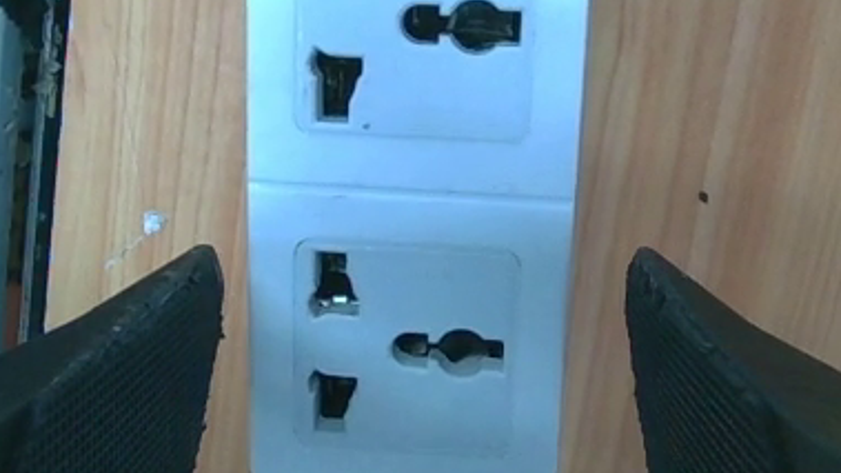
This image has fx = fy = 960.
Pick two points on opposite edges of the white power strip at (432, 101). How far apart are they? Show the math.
Real size: about 4.8 cm
Endpoints: (249, 98), (580, 105)
Size in the image = sqrt((580 - 249)^2 + (105 - 98)^2) = 331 px
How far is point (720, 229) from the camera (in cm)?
16.9
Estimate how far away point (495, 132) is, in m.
0.138
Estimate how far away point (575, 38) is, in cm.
13.4
